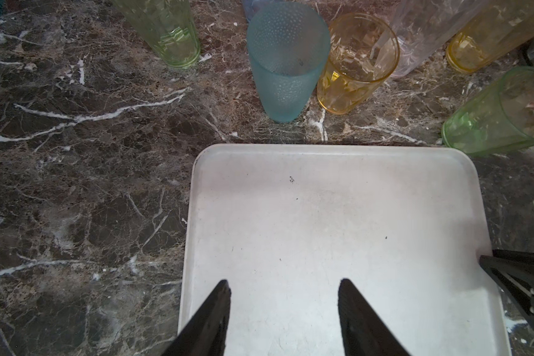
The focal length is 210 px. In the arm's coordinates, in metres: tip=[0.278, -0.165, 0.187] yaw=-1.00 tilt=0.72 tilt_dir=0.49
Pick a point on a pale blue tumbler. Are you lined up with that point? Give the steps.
Pale blue tumbler: at (287, 30)
Spot straight below the gripper: (271, 251)
Error right in the image ≈ 0.011 m
Error up in the image ≈ 0.197 m
Image right, in the arm's axes = (cos(yaw), sin(yaw)) = (cos(-1.00), sin(-1.00)) = (0.540, -0.841)
Image up, in the arm's axes = (-sin(yaw), cos(yaw)) = (0.841, 0.540)
Move = error right · image right + error up · image up = 0.011 · (0.540, -0.841) + 0.197 · (0.841, 0.540) = (0.172, 0.097) m
Target = tip + move = (0.278, -0.165) + (0.172, 0.097) = (0.450, -0.068) m
Length of the move = √(0.172² + 0.097²) = 0.197 m
Lined up (within 0.02 m)? 0.197 ≥ 0.02, so no
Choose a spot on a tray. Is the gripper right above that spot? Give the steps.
Tray: at (301, 217)
Spot straight below the gripper: (271, 251)
Error right in the image ≈ 0.038 m
Error up in the image ≈ 0.039 m
Image right, in the arm's axes = (cos(yaw), sin(yaw)) = (cos(-1.00), sin(-1.00)) = (0.540, -0.841)
Image up, in the arm's axes = (-sin(yaw), cos(yaw)) = (0.841, 0.540)
Move = error right · image right + error up · image up = 0.038 · (0.540, -0.841) + 0.039 · (0.841, 0.540) = (0.053, -0.011) m
Target = tip + move = (0.278, -0.165) + (0.053, -0.011) = (0.331, -0.176) m
Length of the move = √(0.053² + (-0.011)²) = 0.054 m
Lined up (within 0.02 m)? 0.054 ≥ 0.02, so no
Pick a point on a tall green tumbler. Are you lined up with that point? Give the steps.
Tall green tumbler: at (157, 13)
Spot straight below the gripper: (271, 251)
Error right in the image ≈ -0.128 m
Error up in the image ≈ 0.240 m
Image right, in the arm's axes = (cos(yaw), sin(yaw)) = (cos(-1.00), sin(-1.00)) = (0.540, -0.841)
Image up, in the arm's axes = (-sin(yaw), cos(yaw)) = (0.841, 0.540)
Move = error right · image right + error up · image up = -0.128 · (0.540, -0.841) + 0.240 · (0.841, 0.540) = (0.133, 0.237) m
Target = tip + move = (0.278, -0.165) + (0.133, 0.237) = (0.411, 0.072) m
Length of the move = √(0.133² + 0.237²) = 0.272 m
Lined up (within 0.02 m)? 0.272 ≥ 0.02, so no
